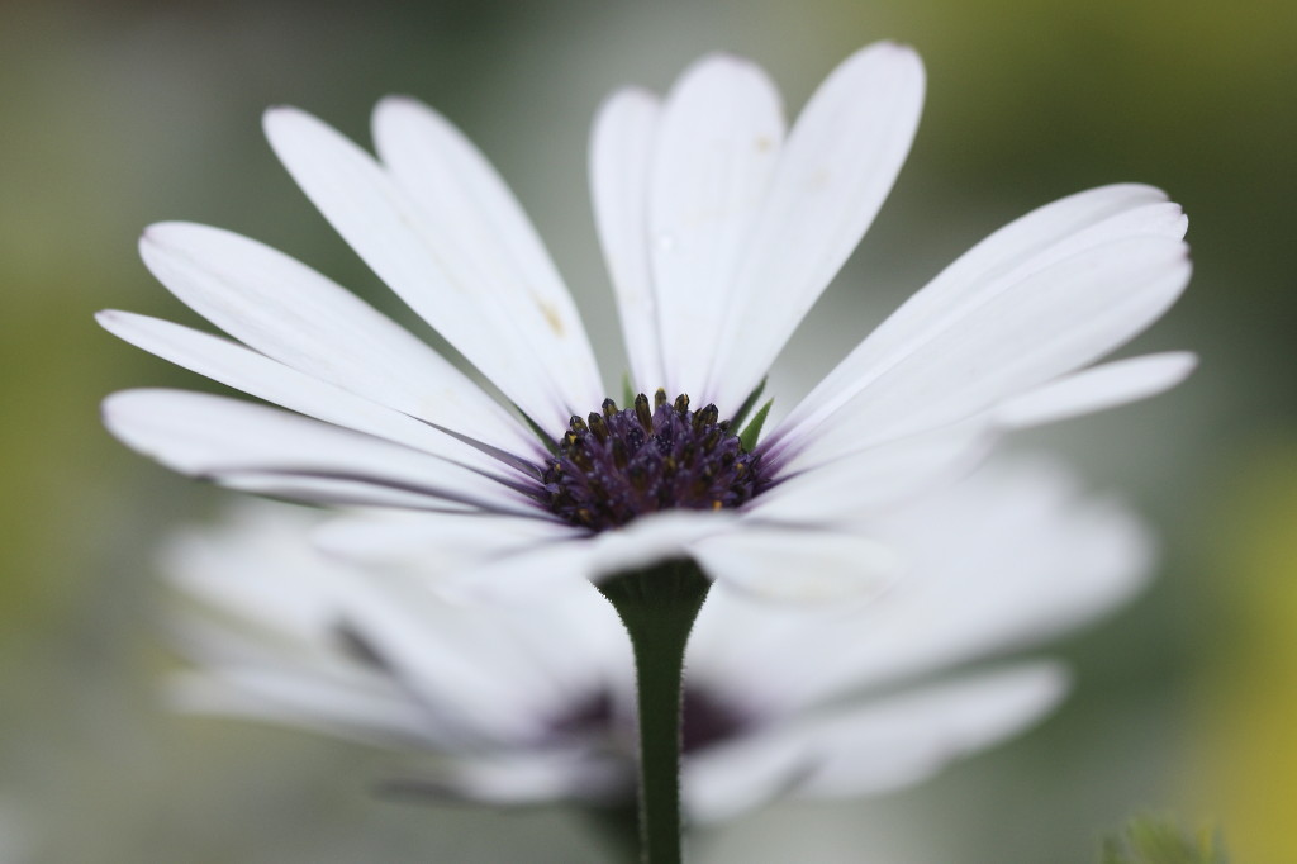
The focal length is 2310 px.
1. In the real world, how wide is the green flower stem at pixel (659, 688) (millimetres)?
2 millimetres.
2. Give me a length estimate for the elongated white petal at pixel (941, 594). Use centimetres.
3.3 centimetres.
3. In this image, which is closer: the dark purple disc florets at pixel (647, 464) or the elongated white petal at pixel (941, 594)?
The dark purple disc florets.
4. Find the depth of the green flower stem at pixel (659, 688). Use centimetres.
10.9 centimetres.
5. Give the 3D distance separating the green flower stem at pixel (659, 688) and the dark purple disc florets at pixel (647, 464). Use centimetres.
2.0 centimetres.
